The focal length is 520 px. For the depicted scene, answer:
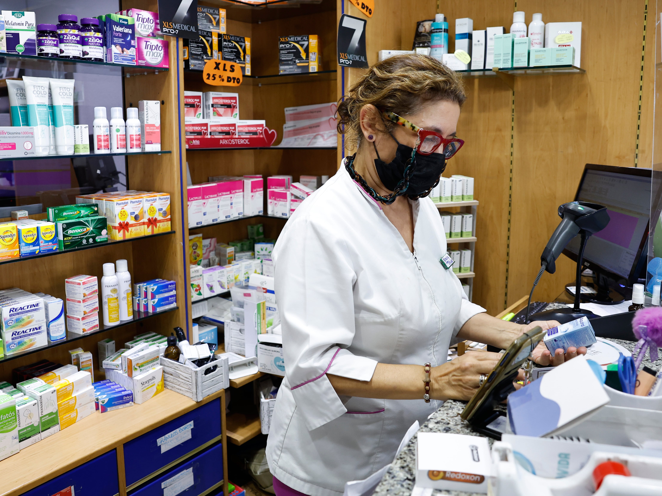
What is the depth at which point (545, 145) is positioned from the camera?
3470 millimetres

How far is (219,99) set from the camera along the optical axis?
3.14 meters

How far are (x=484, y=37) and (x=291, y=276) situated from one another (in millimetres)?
2692

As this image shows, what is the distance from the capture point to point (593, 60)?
3196 millimetres

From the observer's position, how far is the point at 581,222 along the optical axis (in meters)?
1.91

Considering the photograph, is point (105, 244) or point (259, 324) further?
point (259, 324)

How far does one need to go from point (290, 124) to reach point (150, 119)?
1.17 m

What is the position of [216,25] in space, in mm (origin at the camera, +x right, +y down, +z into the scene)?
(-662, -1289, 3055)

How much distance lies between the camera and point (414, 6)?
3821 mm

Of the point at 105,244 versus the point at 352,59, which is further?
the point at 352,59

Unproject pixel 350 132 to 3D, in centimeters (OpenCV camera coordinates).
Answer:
(6, -37, 165)

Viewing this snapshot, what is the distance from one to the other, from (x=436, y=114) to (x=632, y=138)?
7.72 ft

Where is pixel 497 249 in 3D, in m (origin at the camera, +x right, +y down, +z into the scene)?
(1.21, 0.01, 3.77)

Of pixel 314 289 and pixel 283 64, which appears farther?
pixel 283 64

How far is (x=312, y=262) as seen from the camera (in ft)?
4.28

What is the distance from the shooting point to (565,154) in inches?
134

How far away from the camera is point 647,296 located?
6.49 feet

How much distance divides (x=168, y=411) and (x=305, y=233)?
1.51m

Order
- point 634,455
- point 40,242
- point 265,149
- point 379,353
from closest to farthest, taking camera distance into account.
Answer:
point 634,455 → point 379,353 → point 40,242 → point 265,149

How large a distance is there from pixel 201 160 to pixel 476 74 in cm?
193

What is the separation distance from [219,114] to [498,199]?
2000mm

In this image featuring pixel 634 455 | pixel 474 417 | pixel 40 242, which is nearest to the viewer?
pixel 634 455

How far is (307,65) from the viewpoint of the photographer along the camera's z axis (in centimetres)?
333
